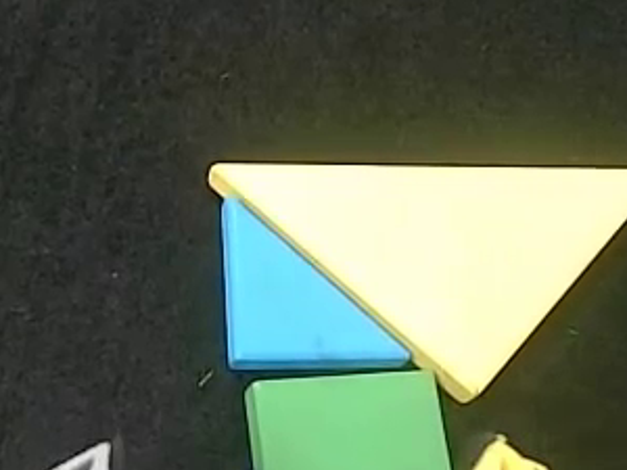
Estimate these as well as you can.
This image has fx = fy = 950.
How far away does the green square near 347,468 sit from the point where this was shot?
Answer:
About 17.1 cm.
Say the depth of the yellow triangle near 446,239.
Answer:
About 19.6 cm.
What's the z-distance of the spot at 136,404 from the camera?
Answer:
About 17.6 cm.
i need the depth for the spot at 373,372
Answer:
About 18.7 cm.
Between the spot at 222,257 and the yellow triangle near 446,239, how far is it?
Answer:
About 4.5 cm.
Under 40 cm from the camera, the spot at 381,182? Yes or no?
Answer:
Yes.
